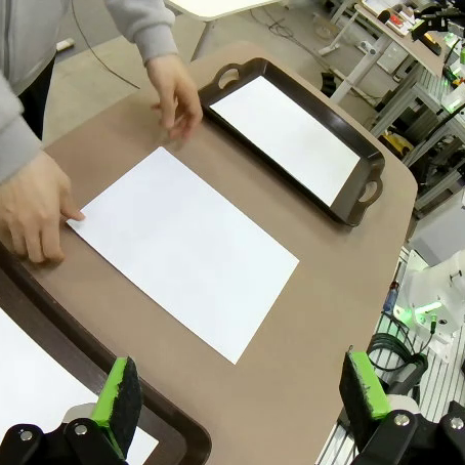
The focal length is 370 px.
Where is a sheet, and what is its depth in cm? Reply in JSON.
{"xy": [309, 153], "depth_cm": 73.1}
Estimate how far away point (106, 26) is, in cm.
199.2
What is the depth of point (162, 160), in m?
0.58
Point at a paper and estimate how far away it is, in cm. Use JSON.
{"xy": [162, 225], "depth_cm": 52.7}
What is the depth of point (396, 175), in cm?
85.5
